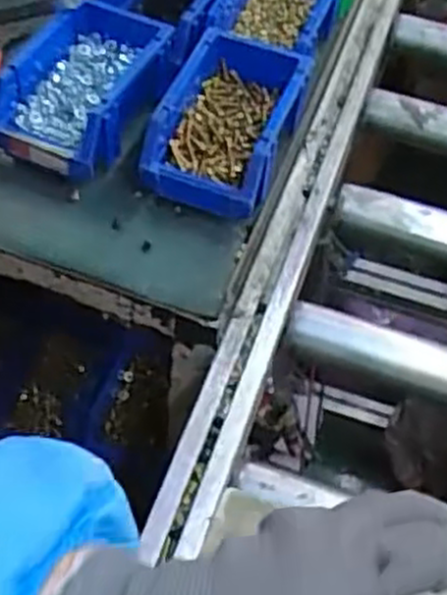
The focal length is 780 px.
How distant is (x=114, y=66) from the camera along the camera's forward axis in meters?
0.72

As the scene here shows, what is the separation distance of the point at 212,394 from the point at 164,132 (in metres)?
0.22

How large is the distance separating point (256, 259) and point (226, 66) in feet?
0.64

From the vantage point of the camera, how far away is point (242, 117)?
691 mm

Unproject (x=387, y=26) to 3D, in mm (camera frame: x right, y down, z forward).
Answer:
(191, -316, 879)

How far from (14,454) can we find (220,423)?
0.31 metres

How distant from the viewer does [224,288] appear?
0.61m

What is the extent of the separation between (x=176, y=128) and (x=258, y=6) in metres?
0.21

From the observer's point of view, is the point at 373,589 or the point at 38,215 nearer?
the point at 373,589

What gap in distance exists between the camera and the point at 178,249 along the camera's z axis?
2.095 ft

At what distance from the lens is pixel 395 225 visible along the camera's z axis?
0.73 meters

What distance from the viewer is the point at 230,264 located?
63.2 centimetres

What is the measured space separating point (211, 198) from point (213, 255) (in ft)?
0.17

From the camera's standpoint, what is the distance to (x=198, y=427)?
576mm

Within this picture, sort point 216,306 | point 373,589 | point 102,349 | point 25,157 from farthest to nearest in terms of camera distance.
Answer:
point 102,349 > point 25,157 > point 216,306 > point 373,589

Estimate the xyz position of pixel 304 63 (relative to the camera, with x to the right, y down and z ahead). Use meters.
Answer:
(0.073, -0.212, 0.687)

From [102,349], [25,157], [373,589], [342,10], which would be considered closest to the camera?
[373,589]

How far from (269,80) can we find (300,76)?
0.142ft

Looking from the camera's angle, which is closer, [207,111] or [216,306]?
[216,306]

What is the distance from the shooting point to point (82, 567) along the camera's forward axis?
0.901 feet

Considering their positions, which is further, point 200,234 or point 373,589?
point 200,234

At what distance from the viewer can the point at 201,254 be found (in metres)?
0.63

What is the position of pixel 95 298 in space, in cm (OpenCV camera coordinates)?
(-10.2, 0.1, 62.5)
